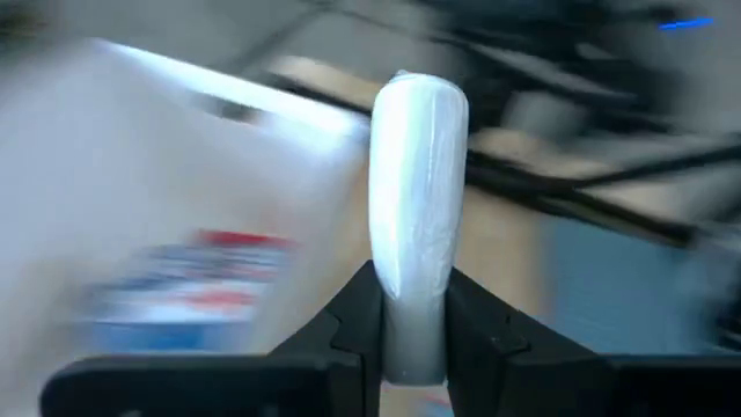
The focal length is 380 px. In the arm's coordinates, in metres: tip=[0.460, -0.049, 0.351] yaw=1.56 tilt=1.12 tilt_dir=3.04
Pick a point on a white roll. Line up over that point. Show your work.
White roll: at (418, 184)
Where the gripper would land: (408, 278)
Offset right in the picture: about -0.007 m (as if seen from straight overhead; perspective puts the point's pixel right of the landing spot)
Offset up in the picture: about -0.001 m
Picture right, in the arm's axes = (cos(yaw), sin(yaw)) = (cos(1.56), sin(1.56)) = (0.011, 1.000)
Picture up, in the arm's axes = (-sin(yaw), cos(yaw)) = (-1.000, 0.011)
Move = offset right * picture right + offset up * picture up = -0.007 * (0.011, 1.000) + (-0.001) * (-1.000, 0.011) = (0.001, -0.007) m
New position = tip + move = (0.460, -0.049) + (0.001, -0.007) = (0.461, -0.056) m
Distance to move = sqrt(0.001^2 + (-0.007)^2) = 0.007 m
Lined up before moving (within 0.02 m)? 0.007 < 0.02, so yes
